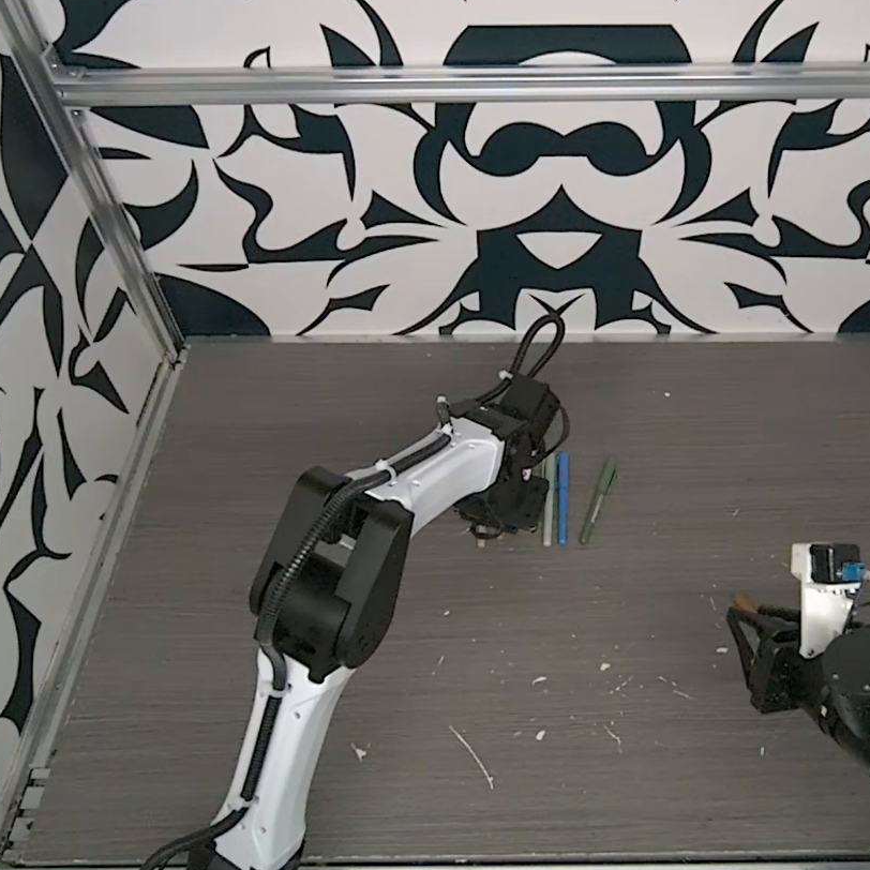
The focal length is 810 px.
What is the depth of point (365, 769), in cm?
84.9
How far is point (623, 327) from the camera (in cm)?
127.6
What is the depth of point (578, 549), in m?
1.017
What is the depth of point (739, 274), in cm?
121.7
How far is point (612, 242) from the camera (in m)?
1.169
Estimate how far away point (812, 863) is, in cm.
79.0
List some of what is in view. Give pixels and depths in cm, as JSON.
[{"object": "dark green pen", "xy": [604, 485], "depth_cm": 106.7}, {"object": "blue pen", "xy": [563, 464], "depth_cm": 109.0}]
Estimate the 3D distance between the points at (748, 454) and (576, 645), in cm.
37.8
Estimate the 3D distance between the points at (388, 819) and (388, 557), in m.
0.385
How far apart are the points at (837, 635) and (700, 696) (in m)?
0.352
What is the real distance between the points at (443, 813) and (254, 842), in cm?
23.3
